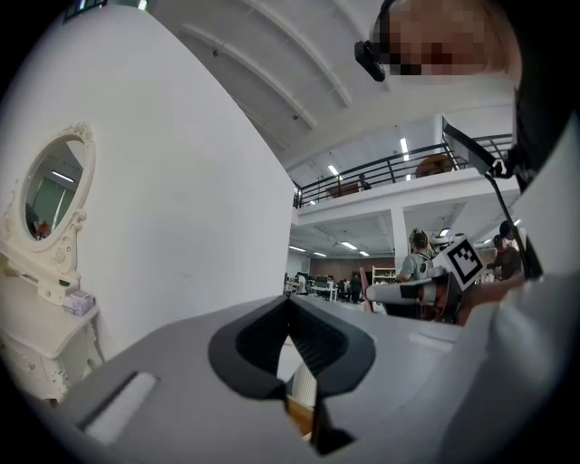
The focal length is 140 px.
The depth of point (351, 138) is 3.61 m.
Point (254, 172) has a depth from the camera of 1.07 m.
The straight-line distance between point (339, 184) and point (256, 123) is 3.91 m.
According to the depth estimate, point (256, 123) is 4.29 m from the camera.
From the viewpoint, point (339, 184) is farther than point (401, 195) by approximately 1.22 m.
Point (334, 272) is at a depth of 6.19 m.
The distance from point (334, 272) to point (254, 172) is 6.20 m.
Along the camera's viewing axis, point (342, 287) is 6.24 m out.
